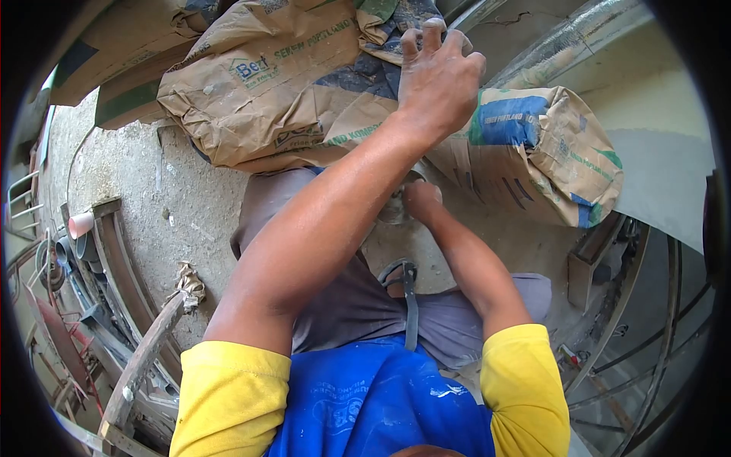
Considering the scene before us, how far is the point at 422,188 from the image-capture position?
48.9 cm

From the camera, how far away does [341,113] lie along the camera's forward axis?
10.04 inches

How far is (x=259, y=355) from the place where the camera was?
147mm

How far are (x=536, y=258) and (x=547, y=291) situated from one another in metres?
0.677

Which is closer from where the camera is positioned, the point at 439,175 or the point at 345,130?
the point at 345,130

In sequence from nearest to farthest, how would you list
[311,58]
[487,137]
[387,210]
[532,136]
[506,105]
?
[311,58], [532,136], [506,105], [487,137], [387,210]

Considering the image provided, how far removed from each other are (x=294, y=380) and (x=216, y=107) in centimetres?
28.7

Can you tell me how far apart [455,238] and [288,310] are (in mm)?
286

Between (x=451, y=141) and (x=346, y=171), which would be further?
(x=451, y=141)

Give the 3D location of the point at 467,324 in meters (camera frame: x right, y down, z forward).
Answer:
(0.204, 0.191, 0.413)

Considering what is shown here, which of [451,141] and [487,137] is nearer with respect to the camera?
[487,137]

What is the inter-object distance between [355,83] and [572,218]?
446mm

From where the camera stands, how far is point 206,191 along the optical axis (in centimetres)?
59.0

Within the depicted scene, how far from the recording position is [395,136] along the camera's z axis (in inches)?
7.67

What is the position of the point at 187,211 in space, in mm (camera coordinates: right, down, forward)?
(-574, -58, 591)

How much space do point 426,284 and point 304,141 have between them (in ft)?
2.279

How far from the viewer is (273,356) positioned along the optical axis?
15.5cm

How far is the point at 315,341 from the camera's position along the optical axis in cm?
33.9

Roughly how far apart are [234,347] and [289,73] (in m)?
0.272

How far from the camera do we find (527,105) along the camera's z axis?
257 mm

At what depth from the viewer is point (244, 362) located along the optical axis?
137 mm

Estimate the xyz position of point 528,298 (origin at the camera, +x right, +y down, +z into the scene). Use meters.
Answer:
(0.321, 0.136, 0.365)

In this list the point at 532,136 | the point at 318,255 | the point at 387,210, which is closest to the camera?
the point at 318,255
